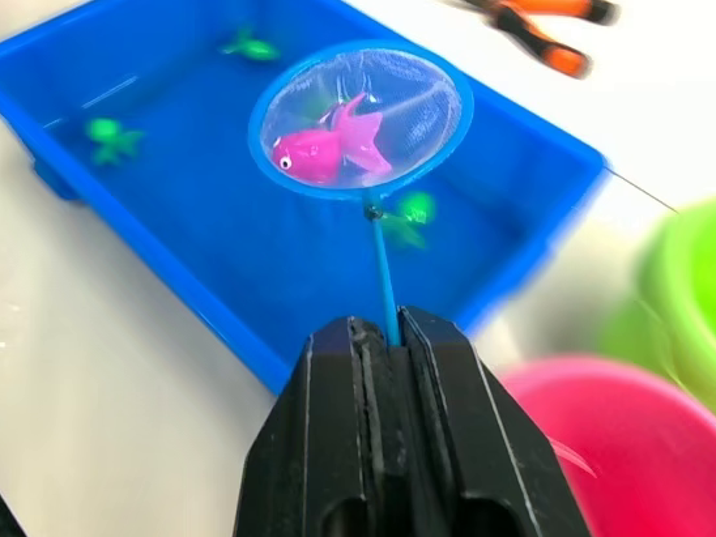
Point (59, 241) appears at a camera distance of 30.7 cm.
The actual distance between point (18, 271) and point (518, 212) is close to 29.5 cm.
Point (554, 230) sits 23.6 cm from the camera.
The estimated distance from point (484, 220) to point (481, 216) is 0.3 cm.
The depth at point (518, 212) is 29.9 cm.
In the comparison between point (481, 216) and point (366, 366), the closer to the camera is point (366, 366).
